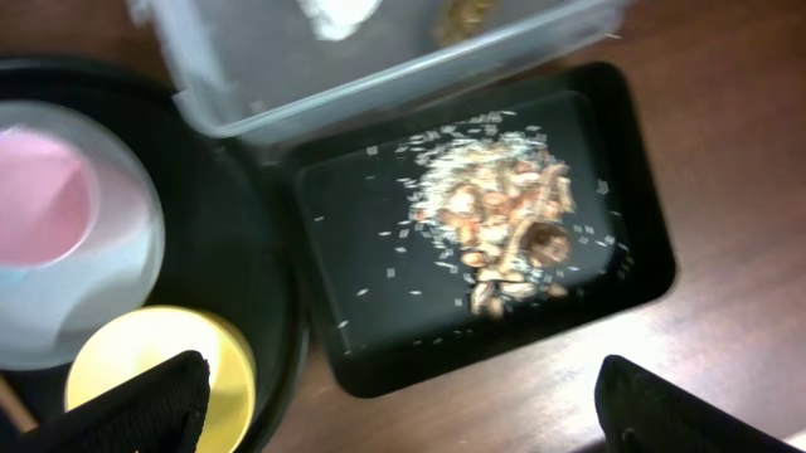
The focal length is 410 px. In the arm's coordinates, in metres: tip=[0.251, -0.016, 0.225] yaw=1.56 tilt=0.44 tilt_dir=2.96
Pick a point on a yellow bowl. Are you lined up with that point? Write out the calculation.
Yellow bowl: pixel (155, 332)
Spot straight below the gripper: (376, 271)
Gap right in the picture ≈ -0.150 m
Gap up in the picture ≈ -0.038 m
Picture right, in the arm's axes = (cos(yaw), sin(yaw)) = (cos(1.56), sin(1.56)) = (0.011, 1.000)
Picture up, in the arm's axes = (-sin(yaw), cos(yaw)) = (-1.000, 0.011)
Move = gap right × picture right + gap up × picture up = -0.150 × (0.011, 1.000) + (-0.038) × (-1.000, 0.011) = (0.036, -0.150) m
New position = tip + move = (0.251, -0.016) + (0.036, -0.150) = (0.287, -0.166) m
Distance to move = √(0.036² + (-0.150)²) = 0.154 m
Lined up (within 0.02 m)? 0.154 ≥ 0.02, so no
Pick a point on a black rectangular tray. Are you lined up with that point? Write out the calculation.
Black rectangular tray: pixel (398, 335)
Spot straight below the gripper: (376, 271)
Gap right in the picture ≈ 0.018 m
Gap up in the picture ≈ -0.053 m
Picture right, in the arm's axes = (cos(yaw), sin(yaw)) = (cos(1.56), sin(1.56)) = (0.011, 1.000)
Picture up, in the arm's axes = (-sin(yaw), cos(yaw)) = (-1.000, 0.011)
Move = gap right × picture right + gap up × picture up = 0.018 × (0.011, 1.000) + (-0.053) × (-1.000, 0.011) = (0.053, 0.017) m
New position = tip + move = (0.251, -0.016) + (0.053, 0.017) = (0.304, 0.001) m
Distance to move = √(0.053² + 0.017²) = 0.056 m
Lined up (within 0.02 m)? 0.056 ≥ 0.02, so no
